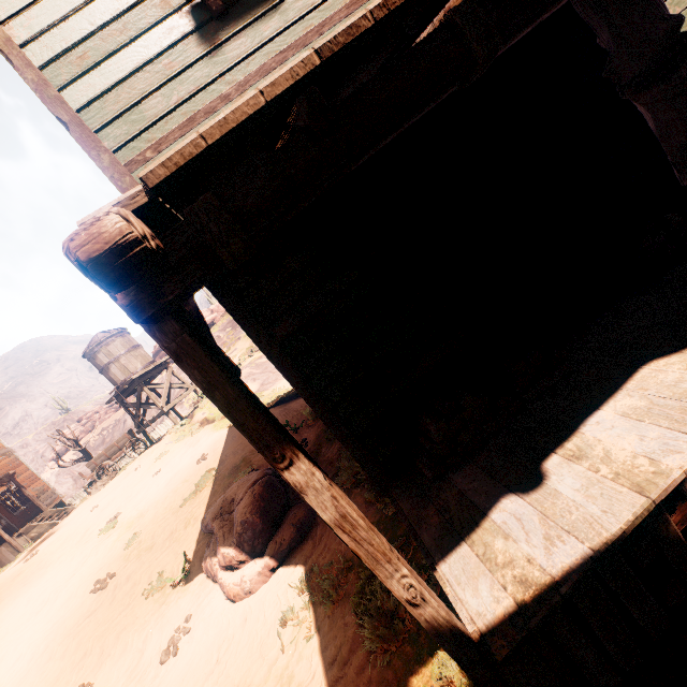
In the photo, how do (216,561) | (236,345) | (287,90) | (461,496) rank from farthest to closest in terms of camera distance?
(236,345), (216,561), (461,496), (287,90)

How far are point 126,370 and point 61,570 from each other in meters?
9.99

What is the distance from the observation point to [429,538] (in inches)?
109

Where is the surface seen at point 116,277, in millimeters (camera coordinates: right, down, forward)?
(-704, -205, 1065)

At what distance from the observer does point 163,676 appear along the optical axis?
5.46 m

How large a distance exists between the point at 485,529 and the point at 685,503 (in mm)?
1201

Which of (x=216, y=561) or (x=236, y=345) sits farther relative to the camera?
(x=236, y=345)

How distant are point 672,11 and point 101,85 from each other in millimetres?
6308

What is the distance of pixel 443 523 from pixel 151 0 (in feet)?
17.2

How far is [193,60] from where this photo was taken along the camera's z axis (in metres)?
3.18

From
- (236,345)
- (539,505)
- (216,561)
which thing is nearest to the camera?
(539,505)

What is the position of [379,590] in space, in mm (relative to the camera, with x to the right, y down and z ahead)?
(396, 2728, 3787)

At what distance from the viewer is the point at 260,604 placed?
5320 millimetres

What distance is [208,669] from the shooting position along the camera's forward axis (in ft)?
16.0

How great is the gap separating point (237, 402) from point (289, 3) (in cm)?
392

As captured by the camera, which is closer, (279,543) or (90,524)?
(279,543)

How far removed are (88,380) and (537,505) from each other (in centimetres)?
9243

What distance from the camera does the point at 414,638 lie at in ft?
10.5

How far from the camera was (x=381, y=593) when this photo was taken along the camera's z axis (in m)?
3.77

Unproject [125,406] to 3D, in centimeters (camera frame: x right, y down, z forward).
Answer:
(-1242, 357, 1953)

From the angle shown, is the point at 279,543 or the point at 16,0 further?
the point at 279,543

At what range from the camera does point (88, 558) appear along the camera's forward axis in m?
11.0

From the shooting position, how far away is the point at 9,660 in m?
8.33
